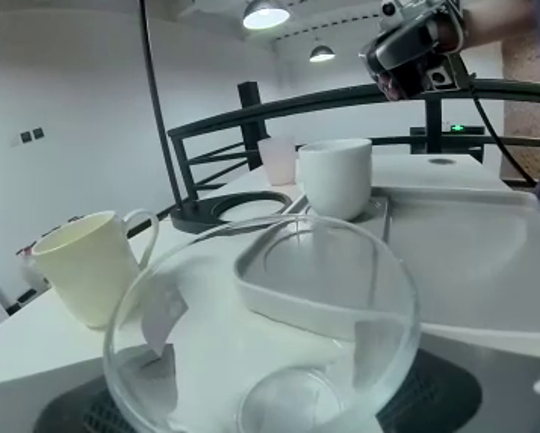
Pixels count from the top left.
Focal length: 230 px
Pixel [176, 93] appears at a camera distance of 259.9 centimeters.
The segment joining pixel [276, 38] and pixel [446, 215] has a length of 550.9 centimeters.
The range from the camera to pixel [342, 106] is 90.8 centimeters.
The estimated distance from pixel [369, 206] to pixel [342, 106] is 80.1 centimeters.
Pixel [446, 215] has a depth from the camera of 23.2 centimeters.
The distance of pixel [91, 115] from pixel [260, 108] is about 196.1 centimeters.
